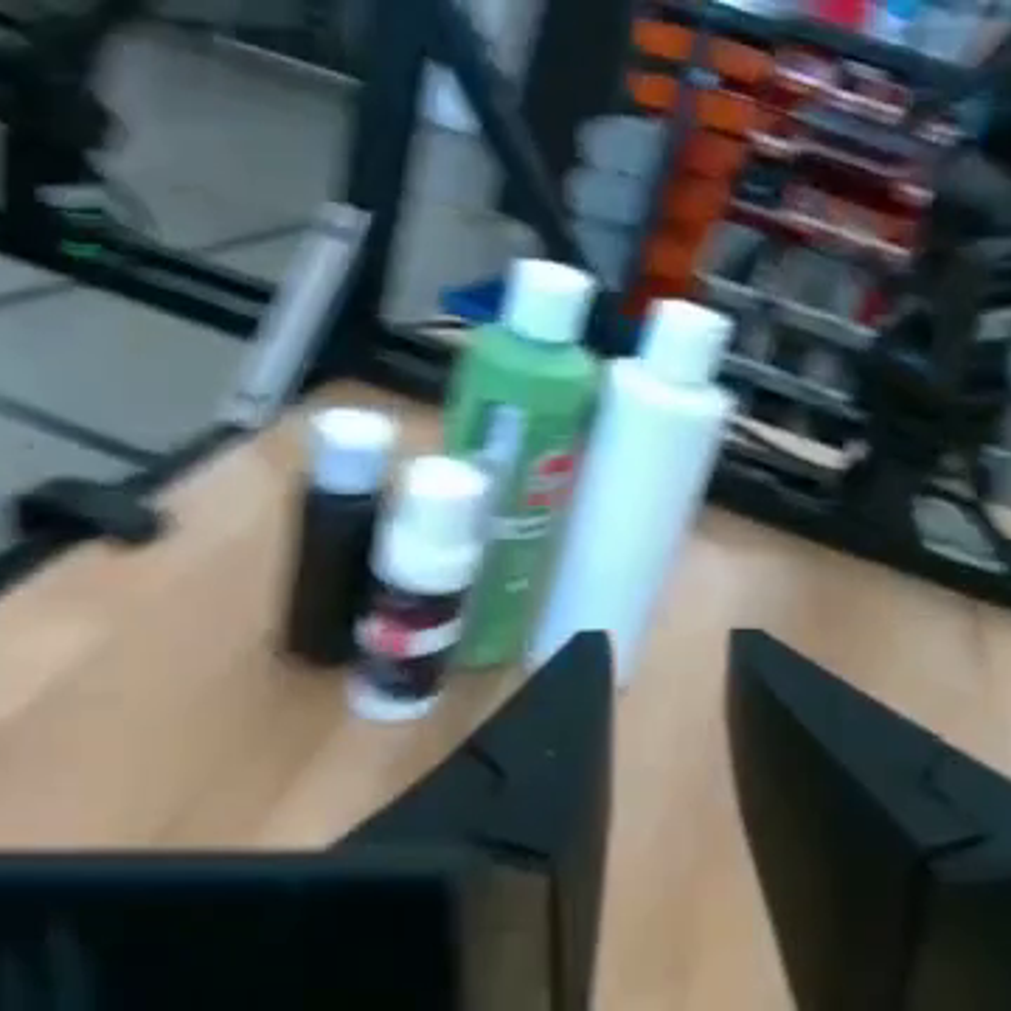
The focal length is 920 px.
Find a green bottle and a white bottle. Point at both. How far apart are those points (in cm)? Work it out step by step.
Green bottle: at (526, 374), depth: about 31.8 cm
White bottle: at (664, 402), depth: about 32.7 cm
Offset across the image: about 4.9 cm
Depth offset = 32.7 - 31.8 = 0.9 cm
Total distance = sqrt(offset across the image^2 + depth offset^2) = sqrt(4.9^2 + 0.9^2) = 5.0 cm
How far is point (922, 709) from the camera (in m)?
0.448
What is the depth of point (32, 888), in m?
0.035
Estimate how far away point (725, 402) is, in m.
0.337
